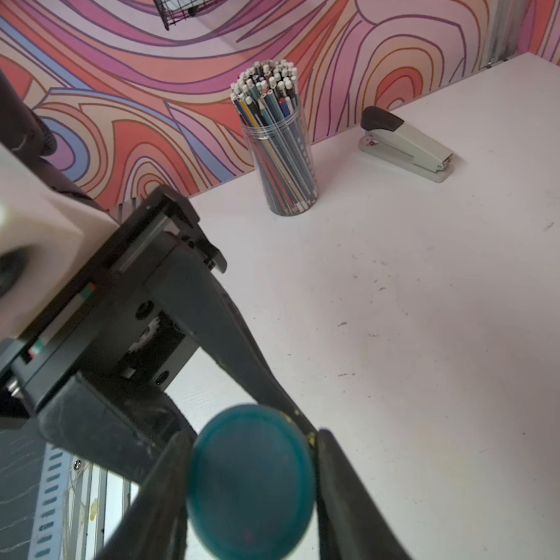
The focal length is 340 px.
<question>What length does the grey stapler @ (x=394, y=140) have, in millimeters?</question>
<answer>143 millimeters or so.</answer>
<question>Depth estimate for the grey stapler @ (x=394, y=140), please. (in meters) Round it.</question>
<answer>0.50 meters or so.</answer>
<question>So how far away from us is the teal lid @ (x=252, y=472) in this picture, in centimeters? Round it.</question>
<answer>It's 8 centimeters away.</answer>
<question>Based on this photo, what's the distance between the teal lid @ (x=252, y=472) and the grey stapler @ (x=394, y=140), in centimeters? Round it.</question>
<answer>~51 centimeters</answer>
